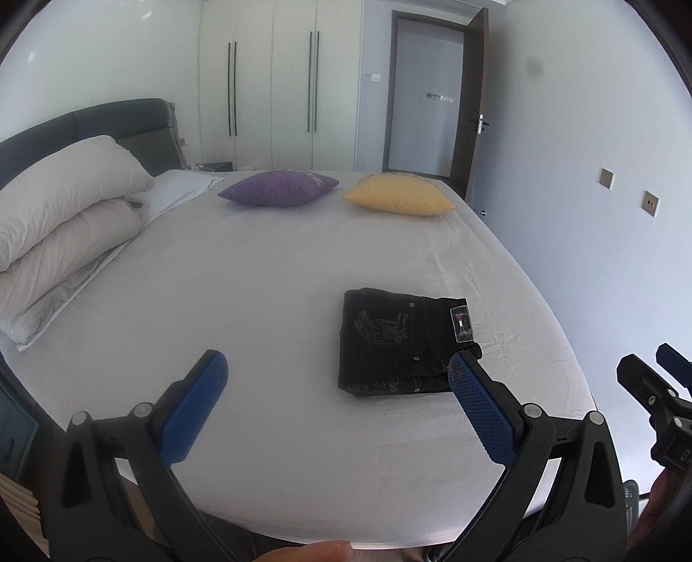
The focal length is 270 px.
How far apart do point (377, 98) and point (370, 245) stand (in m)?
2.414

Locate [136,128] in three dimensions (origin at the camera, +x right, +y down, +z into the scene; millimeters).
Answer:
(-1314, -967, 1124)

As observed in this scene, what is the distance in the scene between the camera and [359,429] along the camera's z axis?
34.4 cm

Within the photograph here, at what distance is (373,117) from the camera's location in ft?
8.045

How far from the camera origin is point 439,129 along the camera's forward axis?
3.365 metres

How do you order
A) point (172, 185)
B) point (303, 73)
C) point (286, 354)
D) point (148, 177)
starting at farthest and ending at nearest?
point (303, 73) > point (172, 185) > point (148, 177) > point (286, 354)

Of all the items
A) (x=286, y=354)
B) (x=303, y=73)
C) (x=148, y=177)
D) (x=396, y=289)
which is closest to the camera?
(x=286, y=354)

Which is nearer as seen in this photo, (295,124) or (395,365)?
(395,365)

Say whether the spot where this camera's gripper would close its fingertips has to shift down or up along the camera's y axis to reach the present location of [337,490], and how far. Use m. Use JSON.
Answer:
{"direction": "down", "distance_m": 0.240}

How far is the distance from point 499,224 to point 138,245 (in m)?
2.402

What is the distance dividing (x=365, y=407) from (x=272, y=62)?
256.8 centimetres

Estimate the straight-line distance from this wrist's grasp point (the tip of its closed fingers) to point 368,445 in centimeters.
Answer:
28.0

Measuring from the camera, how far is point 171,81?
4.579 ft

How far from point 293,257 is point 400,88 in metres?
3.680

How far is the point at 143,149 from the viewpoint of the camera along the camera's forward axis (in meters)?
1.224

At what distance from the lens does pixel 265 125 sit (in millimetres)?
2076

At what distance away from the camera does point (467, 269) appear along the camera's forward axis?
2.257 feet

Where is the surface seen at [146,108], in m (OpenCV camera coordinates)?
(-1.316, -1.158, 1.160)

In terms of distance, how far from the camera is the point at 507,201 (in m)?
1.779

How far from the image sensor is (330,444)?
322 millimetres

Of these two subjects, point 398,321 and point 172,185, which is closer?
point 398,321

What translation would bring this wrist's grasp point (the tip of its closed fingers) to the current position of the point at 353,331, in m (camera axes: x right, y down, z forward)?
(0.023, 0.054, 0.308)

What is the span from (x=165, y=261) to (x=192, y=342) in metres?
0.373

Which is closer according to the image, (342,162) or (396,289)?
(396,289)

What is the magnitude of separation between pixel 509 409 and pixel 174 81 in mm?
2620

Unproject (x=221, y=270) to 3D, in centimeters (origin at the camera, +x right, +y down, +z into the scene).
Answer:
(-30.9, -2.2, 64.8)

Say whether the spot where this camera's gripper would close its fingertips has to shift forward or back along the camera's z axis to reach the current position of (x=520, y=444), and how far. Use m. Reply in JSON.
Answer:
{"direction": "back", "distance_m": 0.076}
